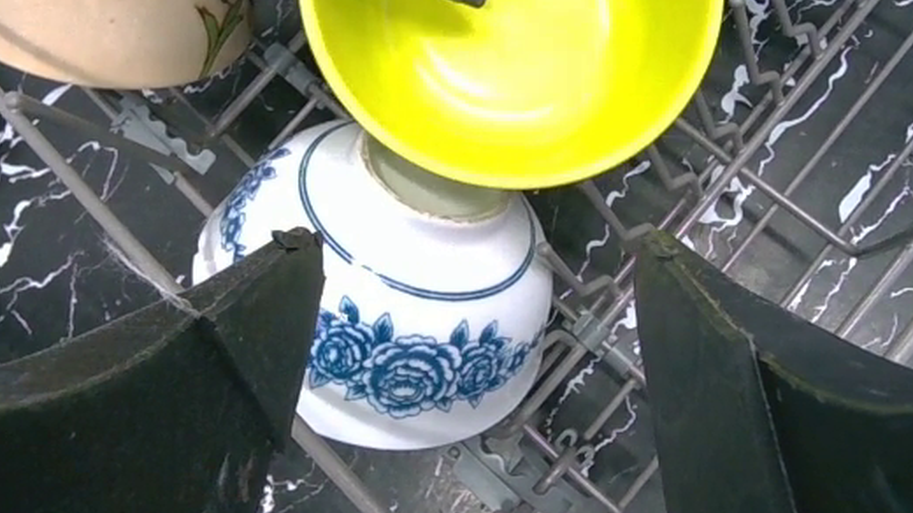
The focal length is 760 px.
<question>Compute the distance along the gripper's forward axis from the finger tips to the glossy yellow round bowl @ (518, 92). Reply in plain English.</question>
<answer>Ignoring sideways offset, the glossy yellow round bowl @ (518, 92) is ahead of the fingertips along the gripper's pointing direction by 8.1 centimetres.</answer>
<question>How far should the hand move laterally to line up with the glossy yellow round bowl @ (518, 92)? Reply in plain English.</question>
<answer>The lateral offset of the glossy yellow round bowl @ (518, 92) from the gripper fingertips is 1.1 centimetres to the right.</answer>
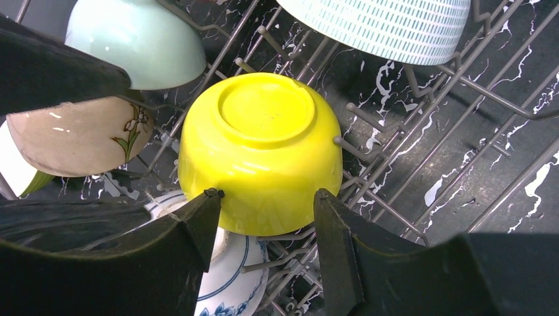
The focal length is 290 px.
<question>Compute the distance along the gripper's forward axis from the finger tips to the white ribbed bowl @ (406, 31). Reply in plain English.</question>
<answer>Ignoring sideways offset, the white ribbed bowl @ (406, 31) is ahead of the fingertips along the gripper's pointing direction by 4.3 centimetres.</answer>
<question>How far should the hand move laterally to line up with the white ribbed bowl @ (406, 31)? Reply in plain English.</question>
<answer>The lateral offset of the white ribbed bowl @ (406, 31) from the gripper fingertips is 6.5 centimetres to the right.</answer>
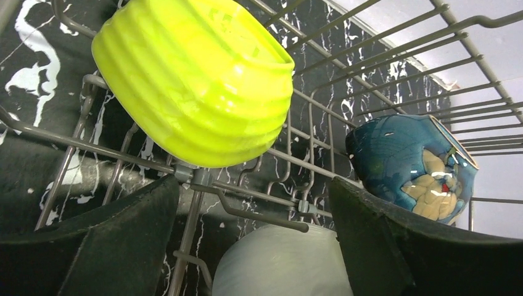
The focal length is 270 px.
<question>Compute the distance along the gripper's forward axis from the finger tips to the glossy yellow round bowl @ (195, 65). Reply in plain English.</question>
<answer>Ignoring sideways offset, the glossy yellow round bowl @ (195, 65) is ahead of the fingertips along the gripper's pointing direction by 1.3 centimetres.</answer>
<question>How far should the hand move laterally to line up with the glossy yellow round bowl @ (195, 65)? Reply in plain English.</question>
<answer>The lateral offset of the glossy yellow round bowl @ (195, 65) from the gripper fingertips is 2.2 centimetres to the left.</answer>
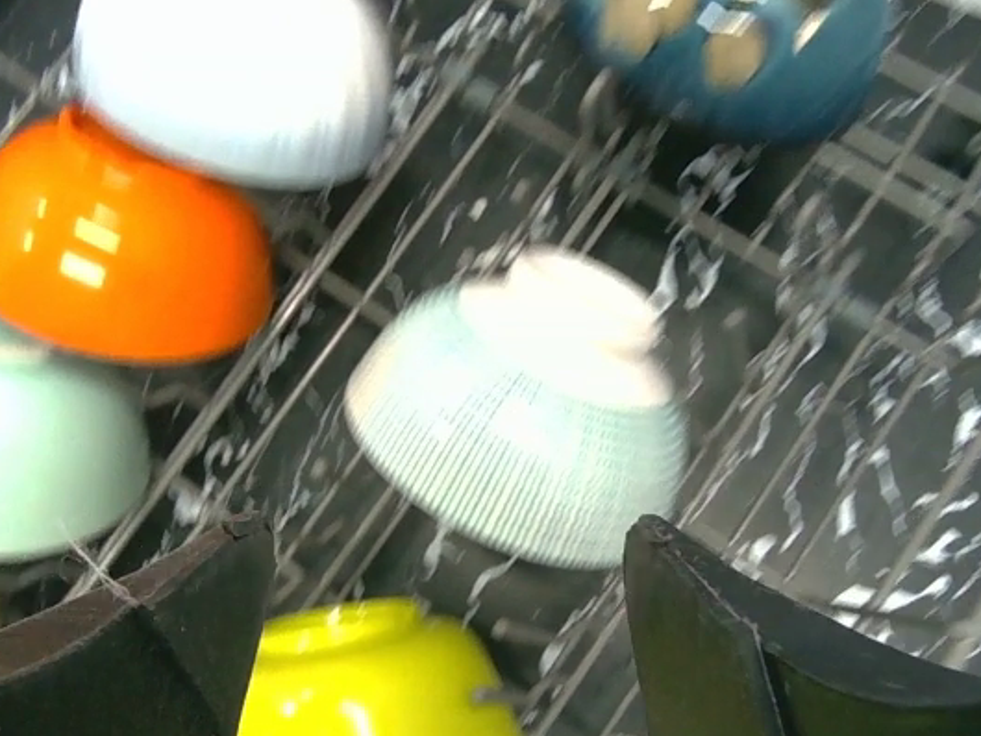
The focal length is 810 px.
<question>Compute the distance along the gripper's forward axis from the finger tips to the dark blue bowl @ (791, 106). Reply in plain English.</question>
<answer>Ignoring sideways offset, the dark blue bowl @ (791, 106) is ahead of the fingertips along the gripper's pointing direction by 17.3 centimetres.</answer>
<question>How far should the hand move laterally to line up with the white ribbed bowl @ (235, 76)? Reply in plain English.</question>
<answer>The lateral offset of the white ribbed bowl @ (235, 76) from the gripper fingertips is 7.3 centimetres to the left.</answer>
